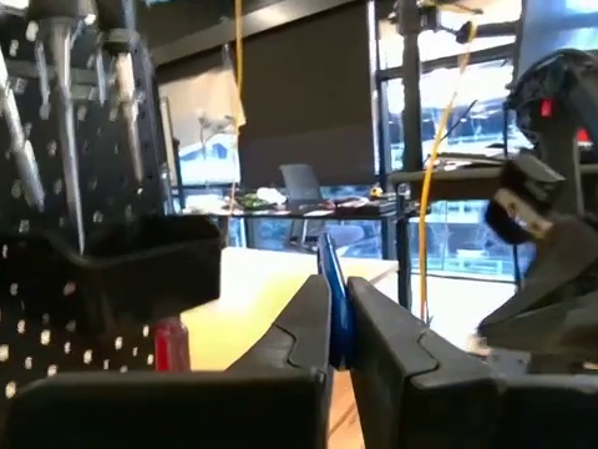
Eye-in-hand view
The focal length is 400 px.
### Work out how far the black bin located at 140,267 is from the camera's viewpoint. Give it in meters. Leave out the unit.
0.200

### point 481,177 or point 256,142 nearer to camera
point 481,177

### Which is closest to the camera between point 92,314 and point 259,263?
point 92,314

